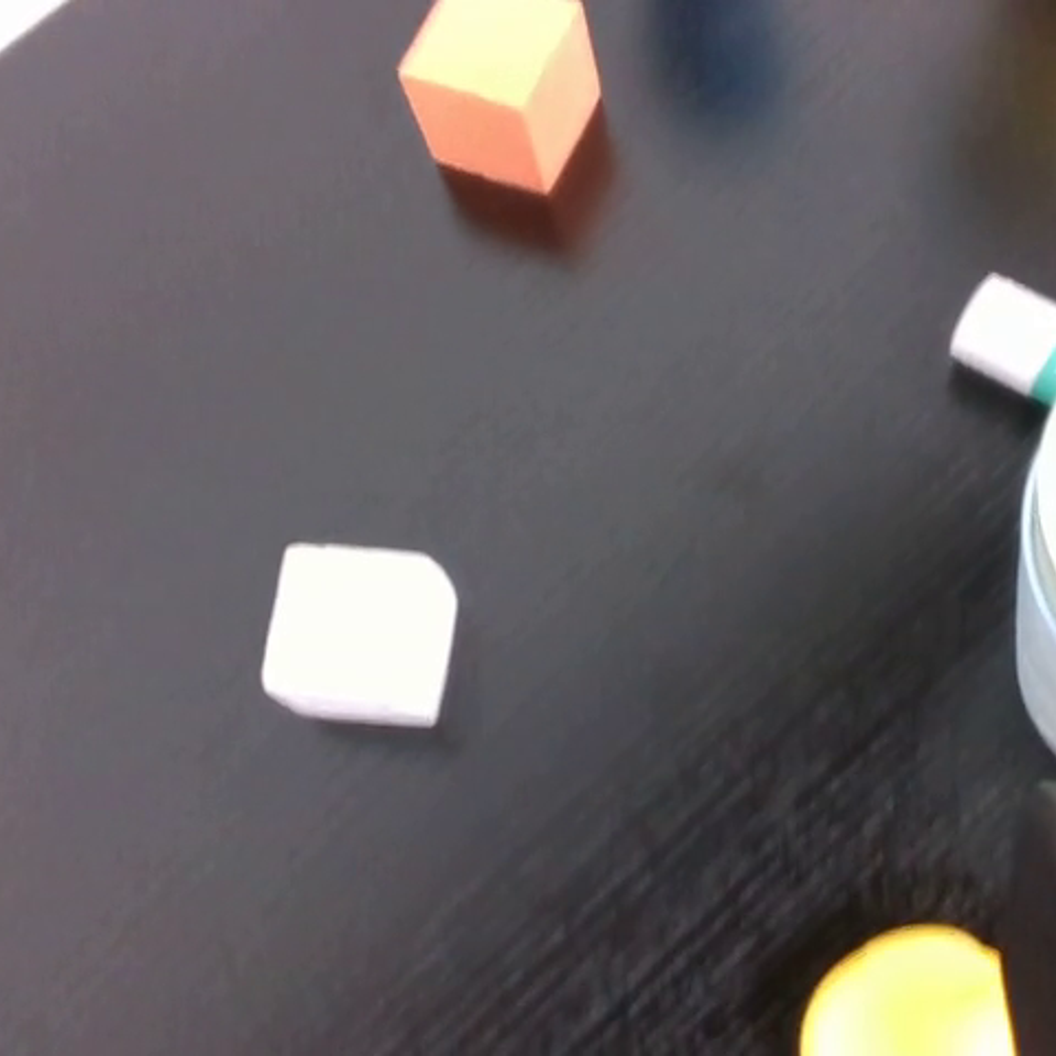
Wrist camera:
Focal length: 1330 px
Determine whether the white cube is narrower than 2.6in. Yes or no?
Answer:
yes
